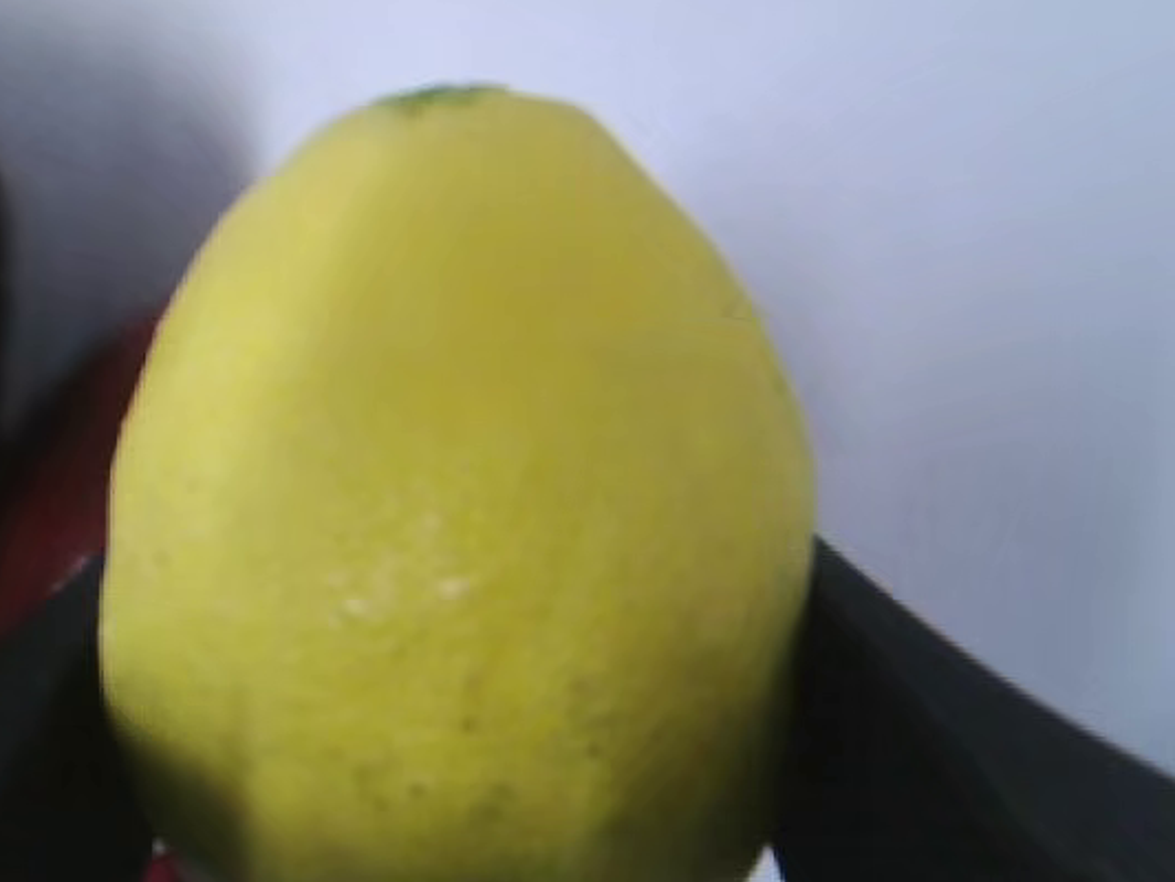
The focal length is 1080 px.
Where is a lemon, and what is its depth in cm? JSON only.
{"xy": [459, 534], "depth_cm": 7.2}
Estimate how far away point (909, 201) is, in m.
0.21
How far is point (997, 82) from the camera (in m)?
0.20
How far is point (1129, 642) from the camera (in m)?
0.22
